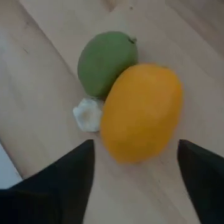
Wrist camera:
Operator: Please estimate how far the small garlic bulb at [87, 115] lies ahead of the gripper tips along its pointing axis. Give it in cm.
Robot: 7.4cm
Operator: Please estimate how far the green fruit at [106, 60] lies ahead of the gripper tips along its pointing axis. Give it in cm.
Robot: 7.2cm
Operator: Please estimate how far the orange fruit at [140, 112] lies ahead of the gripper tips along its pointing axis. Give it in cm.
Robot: 3.1cm
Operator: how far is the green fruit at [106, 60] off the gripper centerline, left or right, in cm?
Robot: 2.2cm left
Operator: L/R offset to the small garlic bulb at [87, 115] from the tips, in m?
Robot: 0.040m left
